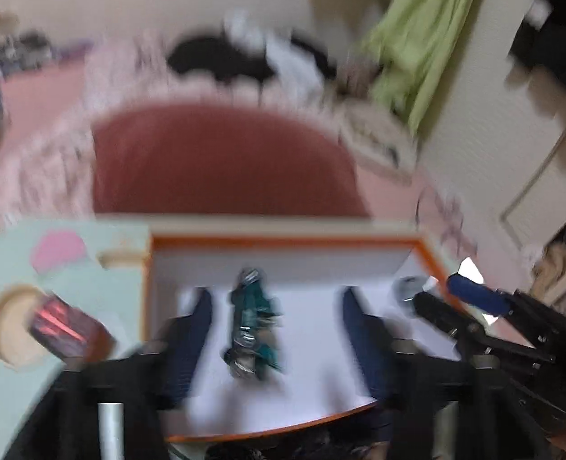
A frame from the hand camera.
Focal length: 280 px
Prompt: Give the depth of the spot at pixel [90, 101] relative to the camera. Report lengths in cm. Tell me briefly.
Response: Estimated at 48.9 cm.

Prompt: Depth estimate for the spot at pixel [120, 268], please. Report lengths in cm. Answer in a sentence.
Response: That's 20.6 cm.

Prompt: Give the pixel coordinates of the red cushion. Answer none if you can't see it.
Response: [224, 158]

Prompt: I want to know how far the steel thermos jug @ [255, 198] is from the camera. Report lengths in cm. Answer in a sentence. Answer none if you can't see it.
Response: none

